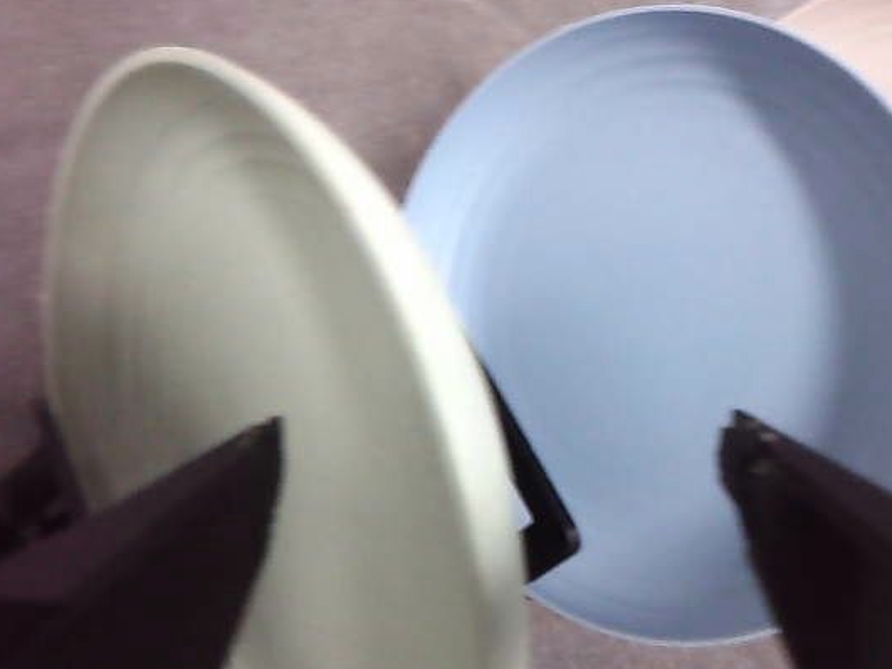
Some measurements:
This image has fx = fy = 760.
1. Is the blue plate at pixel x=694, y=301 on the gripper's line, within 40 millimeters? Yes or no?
no
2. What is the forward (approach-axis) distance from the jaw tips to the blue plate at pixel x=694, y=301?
About 0.110 meters along the axis.
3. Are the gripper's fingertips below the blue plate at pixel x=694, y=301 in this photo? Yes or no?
Yes.
